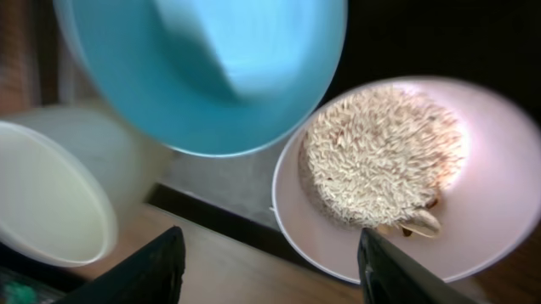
How far away does the surface at (345,210) sit from the point where this was shot?
(a) 0.284 meters
(b) 0.192 meters
(c) 0.420 meters
(b) 0.192 meters
In terms of depth, which comes first from the camera: the surface at (407,214) or the surface at (287,45)?
(a) the surface at (287,45)
(b) the surface at (407,214)
(a) the surface at (287,45)
Looking at this photo, what's the depth of the surface at (65,177)?
(a) 0.262 meters
(b) 0.126 meters
(b) 0.126 meters
How far is the surface at (502,189) to the surface at (65,177)?
(a) 0.347 meters
(b) 0.518 meters
(c) 0.232 meters
(c) 0.232 meters
Find the distance between the surface at (208,81) and the surface at (345,210).
(a) 0.078 meters
(b) 0.200 meters
(c) 0.125 meters
(d) 0.049 meters
(c) 0.125 meters
How much deeper does the surface at (502,189) sit in the image than the surface at (98,122) (m)?
0.029 meters.
How far is the surface at (208,81) from where the picture was taken?
(a) 0.250 meters
(b) 0.376 meters
(c) 0.167 meters
(c) 0.167 meters
